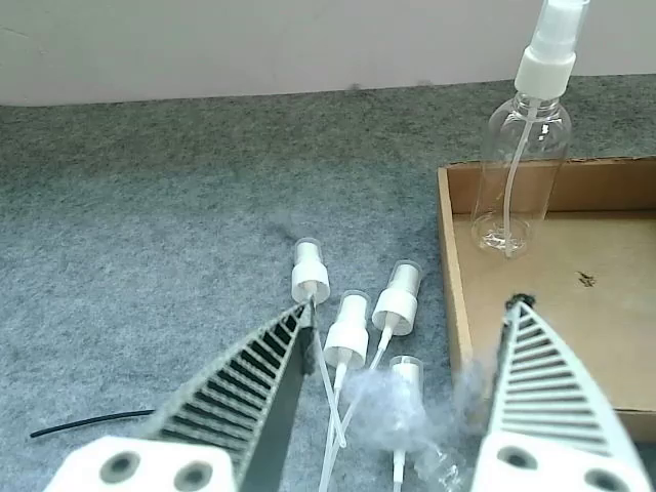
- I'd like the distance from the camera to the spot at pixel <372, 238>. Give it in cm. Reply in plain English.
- From the look of it, the spot at pixel <372, 238> is 31.0 cm from the camera.
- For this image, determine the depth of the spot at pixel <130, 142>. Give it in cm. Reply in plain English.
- The distance from the camera to the spot at pixel <130, 142> comes out to 41.3 cm.
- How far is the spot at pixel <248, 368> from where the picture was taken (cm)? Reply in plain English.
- In this image, the depth of the spot at pixel <248, 368> is roughly 9.8 cm.
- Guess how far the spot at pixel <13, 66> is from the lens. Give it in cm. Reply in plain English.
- The camera is separated from the spot at pixel <13, 66> by 44.6 cm.
